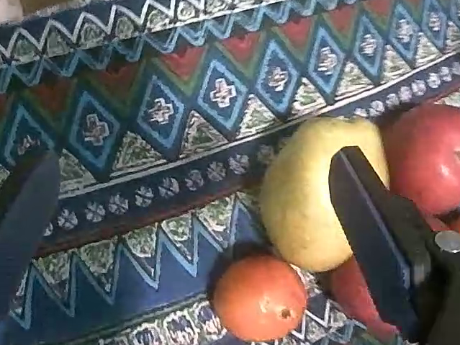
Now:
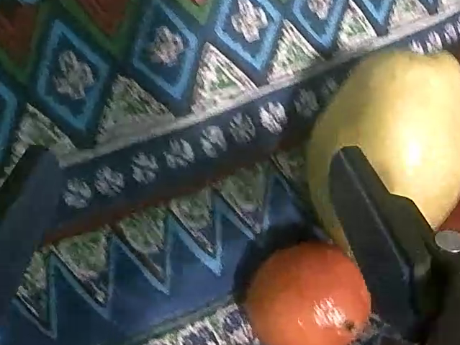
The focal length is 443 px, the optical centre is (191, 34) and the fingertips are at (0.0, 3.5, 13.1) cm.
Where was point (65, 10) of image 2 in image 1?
[90, 84]
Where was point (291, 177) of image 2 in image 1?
[251, 207]
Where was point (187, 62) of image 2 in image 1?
[176, 122]
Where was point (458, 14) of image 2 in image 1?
[400, 84]
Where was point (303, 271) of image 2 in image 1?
[256, 278]
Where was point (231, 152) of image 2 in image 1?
[207, 187]
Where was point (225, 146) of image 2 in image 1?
[202, 183]
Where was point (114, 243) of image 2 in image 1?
[120, 248]
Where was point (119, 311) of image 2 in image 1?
[120, 299]
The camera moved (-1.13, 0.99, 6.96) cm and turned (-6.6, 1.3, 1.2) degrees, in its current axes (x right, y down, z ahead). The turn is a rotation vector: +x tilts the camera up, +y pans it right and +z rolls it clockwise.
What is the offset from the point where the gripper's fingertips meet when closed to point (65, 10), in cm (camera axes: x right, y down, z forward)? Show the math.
Match in image 1: (90, 84)
Lens distortion: too large to triangulate
Estimated depth ≈ 15.8 cm
Right of the camera = (x − centre x) × depth ÷ focal length = (65 − 191) × 15.8 ÷ 443 = -4.5 cm
Down from the camera = (y − centre y) × depth ÷ focal length = (10 − 34) × 15.8 ÷ 443 = -0.9 cm
From the fingertips = (right, down, depth) − fingertips = (-4.5, -0.9, 15.8) − (0.0, 3.5, 13.1) = (-4.5, -4.4, 2.7) cm
Is that point where the fingertips would close? no
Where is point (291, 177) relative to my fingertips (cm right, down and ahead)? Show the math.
Match in image 1: (251, 207)
Lens distortion: large, but it has little effect on this depth
Corrected for the turn = (251, 207) rotated by (6.6, -1.3, -1.2) degrees = (242, 149)
Shift in x = 242 − 291 = -49 px
Pixels from centre = 242 − 191 = 51 px
Depth = (focal length × move right − pixels from centre × move ahead) ÷ shift = (443 × (-1.13) − 51 × 6.96) ÷ (-49) = (-500.59 − 354.96) ÷ (-49) = -855.55 ÷ (-49) = 17.5 cm
Right of the camera ≈ 4.2 cm
Down from the camera ≈ 6.0 cm
From the fingertips = (right, down, depth) − fingertips = (4.2, 6.0, 17.5) − (0.0, 3.5, 13.1) = (4.2, 2.5, 4.4) cm
Is that point where the fingertips would close? no
